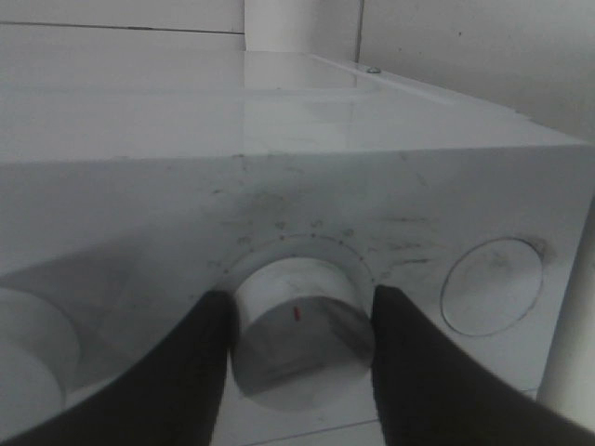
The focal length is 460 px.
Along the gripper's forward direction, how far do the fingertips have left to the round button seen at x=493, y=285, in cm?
2.2 centimetres
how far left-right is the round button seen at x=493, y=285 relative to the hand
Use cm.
Right by 6.0 centimetres
